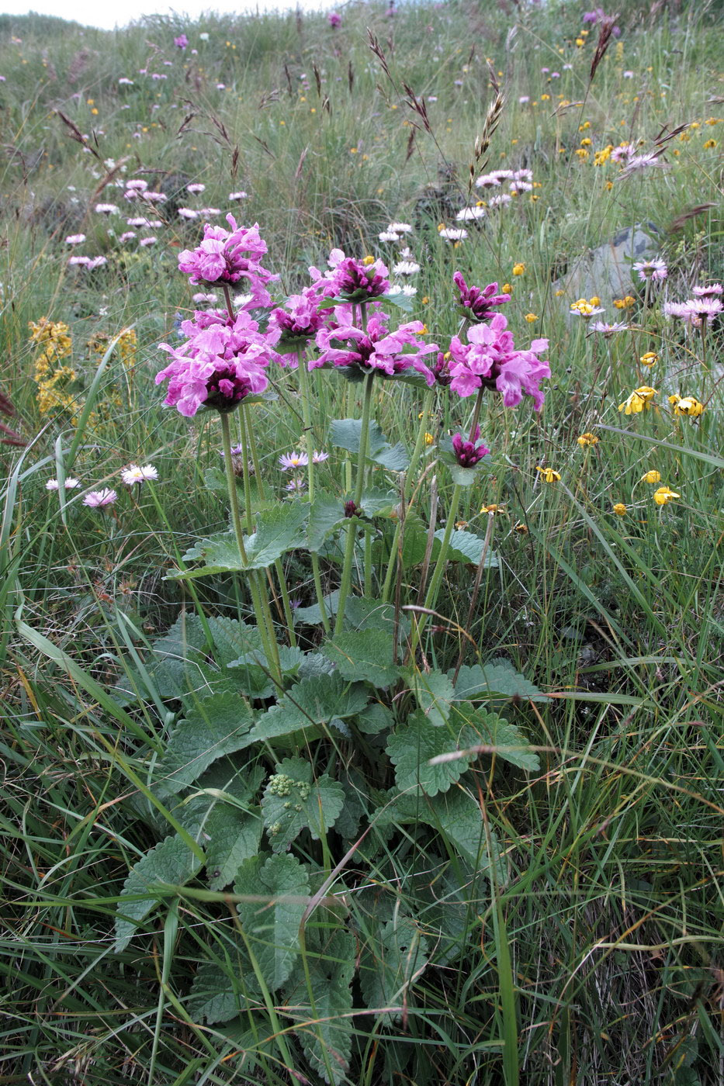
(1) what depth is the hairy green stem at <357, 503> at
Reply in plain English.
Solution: The depth is 49.8 cm.
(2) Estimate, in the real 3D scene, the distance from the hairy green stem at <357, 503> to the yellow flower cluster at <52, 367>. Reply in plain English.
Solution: Straight line: 49.7 cm.
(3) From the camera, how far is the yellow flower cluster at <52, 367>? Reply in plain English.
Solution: I'd estimate 83.2 cm.
